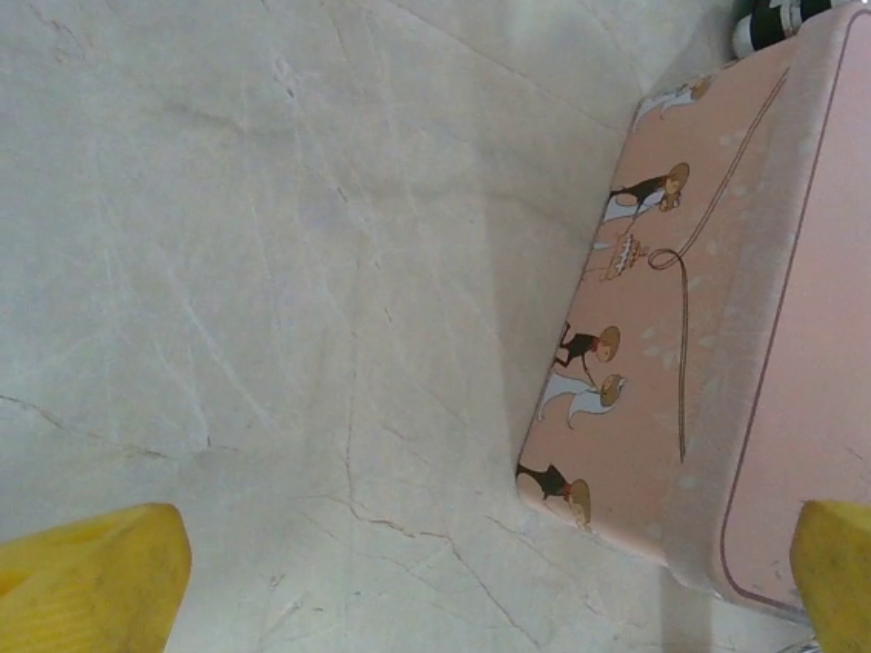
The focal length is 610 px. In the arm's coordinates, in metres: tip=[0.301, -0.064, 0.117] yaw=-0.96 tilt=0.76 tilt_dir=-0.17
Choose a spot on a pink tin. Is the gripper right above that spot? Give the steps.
Pink tin: pixel (799, 319)
Spot straight below the gripper: (296, 446)
Error right in the image ≈ 0.104 m
Error up in the image ≈ 0.035 m
Image right, in the arm's axes = (cos(yaw), sin(yaw)) = (cos(-0.96), sin(-0.96)) = (0.574, -0.819)
Image up, in the arm's axes = (-sin(yaw), cos(yaw)) = (0.819, 0.574)
Move = error right · image right + error up · image up = 0.104 · (0.574, -0.819) + 0.035 · (0.819, 0.574) = (0.088, -0.065) m
Goal = tip + move = (0.301, -0.064) + (0.088, -0.065) = (0.389, -0.129) m
Distance to move = √(0.088² + (-0.065)²) = 0.109 m
Lined up (within 0.02 m)? 0.109 ≥ 0.02, so no
